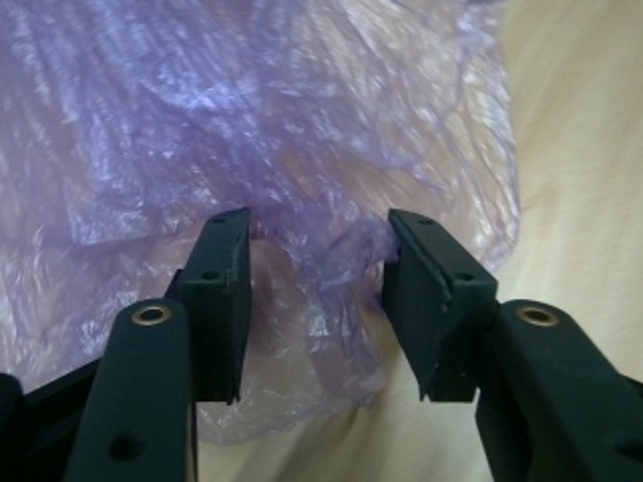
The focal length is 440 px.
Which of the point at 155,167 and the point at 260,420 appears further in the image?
the point at 155,167

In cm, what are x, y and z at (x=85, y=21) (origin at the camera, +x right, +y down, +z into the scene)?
(-7.8, -7.3, 13.7)

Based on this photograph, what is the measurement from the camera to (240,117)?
0.12 meters

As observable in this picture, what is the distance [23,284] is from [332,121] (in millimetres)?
85

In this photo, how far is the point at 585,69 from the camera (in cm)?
15.1

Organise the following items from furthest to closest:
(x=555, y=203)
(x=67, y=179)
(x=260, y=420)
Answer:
(x=555, y=203) → (x=67, y=179) → (x=260, y=420)

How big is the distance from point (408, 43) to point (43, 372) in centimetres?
13.1

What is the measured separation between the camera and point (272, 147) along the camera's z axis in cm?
11.1

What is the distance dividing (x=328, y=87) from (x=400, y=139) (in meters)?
0.03

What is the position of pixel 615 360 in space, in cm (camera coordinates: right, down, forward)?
(7.1, 2.9, 11.1)

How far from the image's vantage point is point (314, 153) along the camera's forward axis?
11.1 centimetres

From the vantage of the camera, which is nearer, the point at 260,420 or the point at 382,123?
the point at 260,420

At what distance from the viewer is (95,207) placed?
0.10 m

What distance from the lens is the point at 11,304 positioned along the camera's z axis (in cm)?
9.0

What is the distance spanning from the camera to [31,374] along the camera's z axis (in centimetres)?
8.6

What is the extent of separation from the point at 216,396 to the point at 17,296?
2.11 inches

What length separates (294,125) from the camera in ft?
0.38
